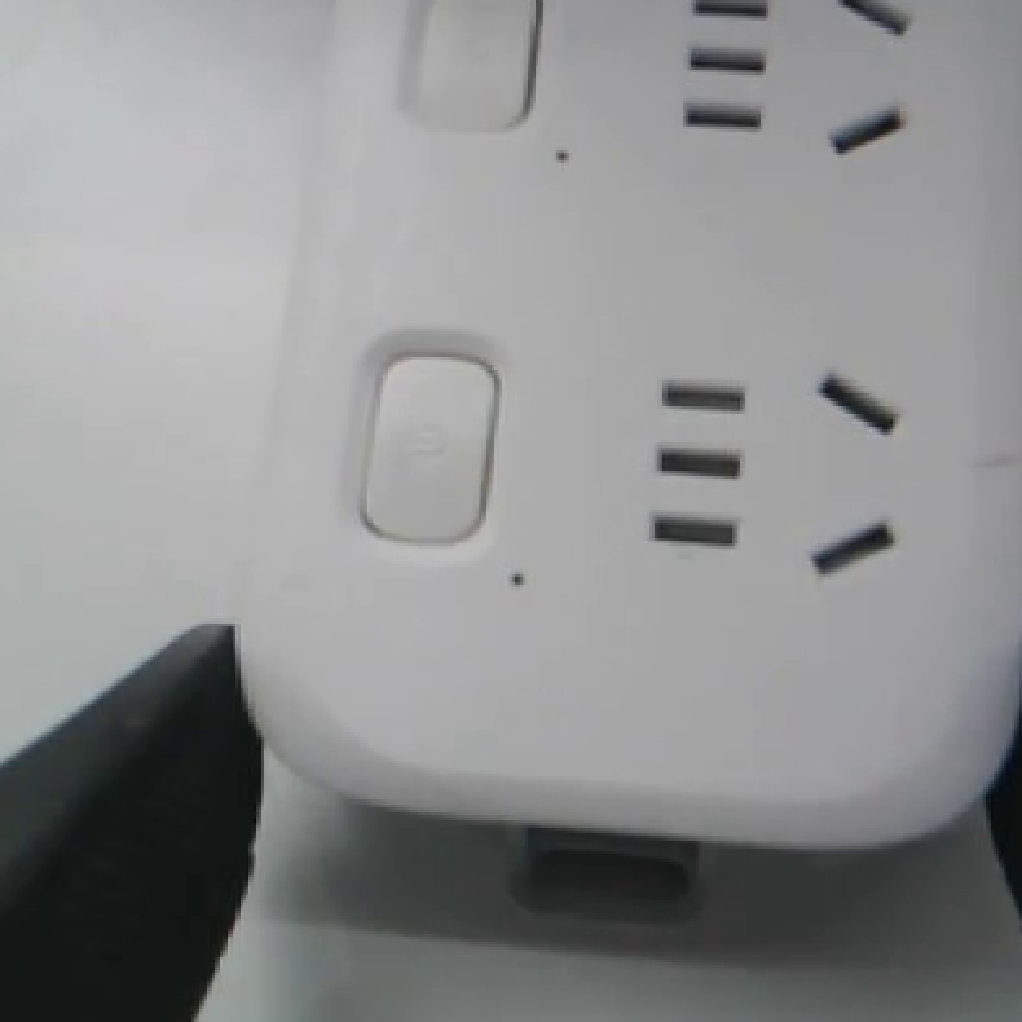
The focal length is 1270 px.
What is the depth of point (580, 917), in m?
0.13
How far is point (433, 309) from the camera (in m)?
0.11
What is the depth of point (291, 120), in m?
0.16
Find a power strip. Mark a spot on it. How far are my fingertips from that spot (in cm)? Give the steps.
Where the fingertips would meet: at (633, 762), depth: about 12.0 cm
Power strip: at (640, 539), depth: about 10.3 cm
Forward = object depth - fingertip depth = 10.3 - 12.0 = -1.7 cm
Right of the fingertips: about 0.0 cm
Down from the fingertips: about -2.2 cm
Total distance = sqrt(forward^2 + right^2 + down^2) = sqrt((-1.7)^2 + 0.0^2 + (-2.2)^2) = 2.8 cm
